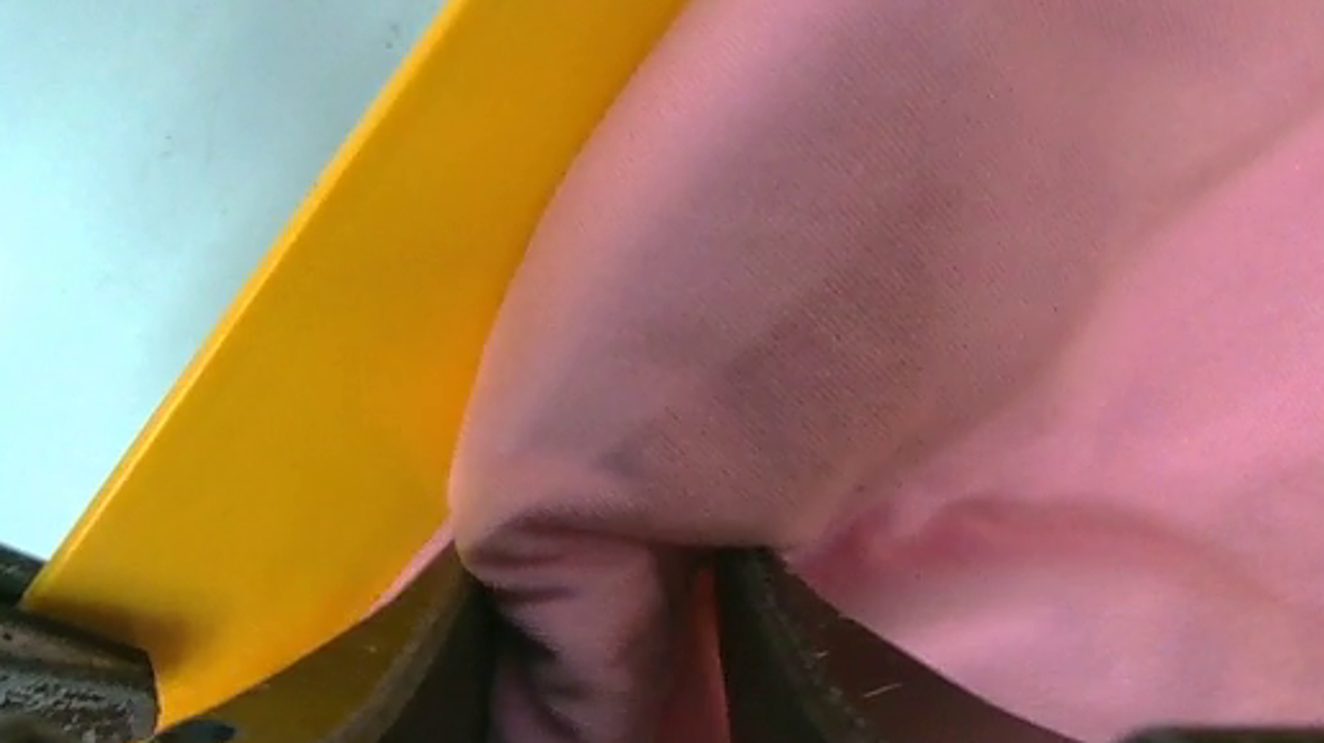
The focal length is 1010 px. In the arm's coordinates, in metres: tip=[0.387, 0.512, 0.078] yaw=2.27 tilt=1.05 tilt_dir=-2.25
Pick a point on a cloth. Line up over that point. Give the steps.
Cloth: at (1117, 309)
Going straight down, the gripper lands at: (702, 551)
Error right in the picture ≈ 0.073 m
Error up in the picture ≈ 0.034 m
Picture right, in the arm's axes = (cos(yaw), sin(yaw)) = (cos(2.27), sin(2.27)) = (-0.644, 0.765)
Picture up, in the arm's axes = (-sin(yaw), cos(yaw)) = (-0.765, -0.644)
Move = error right × picture right + error up × picture up = 0.073 × (-0.644, 0.765) + 0.034 × (-0.765, -0.644) = (-0.073, 0.034) m
Goal = tip + move = (0.387, 0.512) + (-0.073, 0.034) = (0.314, 0.546) m
Length of the move = √((-0.073)² + 0.034²) = 0.081 m
Already lined up (within 0.02 m)? 0.081 ≥ 0.02, so no
